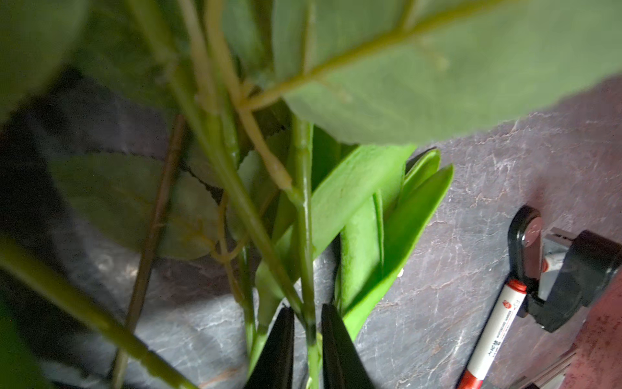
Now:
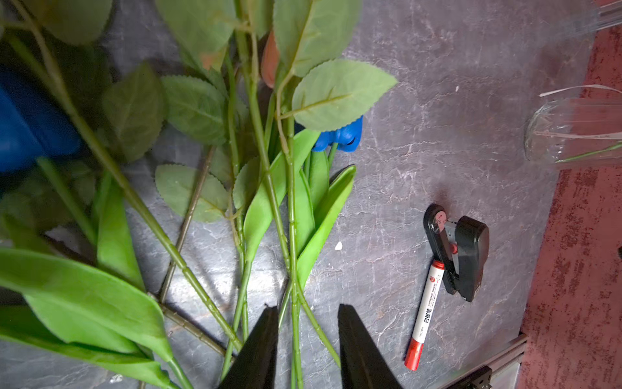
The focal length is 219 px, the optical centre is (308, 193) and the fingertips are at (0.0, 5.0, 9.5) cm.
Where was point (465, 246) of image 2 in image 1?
[582, 274]
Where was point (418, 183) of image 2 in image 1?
[514, 177]
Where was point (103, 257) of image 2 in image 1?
out of view
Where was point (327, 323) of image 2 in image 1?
[371, 369]
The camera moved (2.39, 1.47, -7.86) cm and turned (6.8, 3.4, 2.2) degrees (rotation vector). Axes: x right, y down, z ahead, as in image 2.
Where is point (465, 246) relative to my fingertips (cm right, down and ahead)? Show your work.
In image 1: (582, 274)
Lens distortion: small
With the camera's turn undone = (582, 274) rotated by (-6.8, -3.4, -2.2) degrees = (566, 288)
Parallax in x = 566 - 465 = 101 px
Pixels from centre = 566 - 308 = 258 px
Depth = (focal length × move right - pixels from centre × move ahead) / parallax = (219 × 2.39 - 258 × (-7.86)) / 101 = (523.41 - (-2027.88)) / 101 = 2551.29 / 101 = 25.3 cm
Right of the camera ≈ 18.3 cm
Down from the camera ≈ 5.7 cm
From the fingertips = (right, down, depth) - fingertips = (18.3, 5.7, 25.3) - (0.0, 5.0, 9.5) = (18.3, 0.7, 15.8) cm
Would the fingertips close on that exact spot? no
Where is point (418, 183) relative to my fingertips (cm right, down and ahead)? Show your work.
In image 1: (514, 177)
Lens distortion: small
With the camera's turn undone = (514, 177) rotated by (-6.8, -3.4, -2.2) degrees = (490, 196)
Parallax in x = 490 - 418 = 72 px
Pixels from centre = 490 - 308 = 182 px
Depth = (focal length × move right - pixels from centre × move ahead) / parallax = (219 × 2.39 - 182 × (-7.86)) / 72 = (523.41 - (-1430.52)) / 72 = 1953.93 / 72 = 27.1 cm
Right of the camera = (x - centre x) × depth / focal length = (418 - 308) × 27.1 / 219 = 13.6 cm
Down from the camera = (y - centre y) × depth / focal length = (183 - 193) × 27.1 / 219 = -1.2 cm
From the fingertips = (right, down, depth) - fingertips = (13.6, -1.2, 27.1) - (0.0, 5.0, 9.5) = (13.6, -6.2, 17.6) cm
Would the fingertips close on that exact spot? no
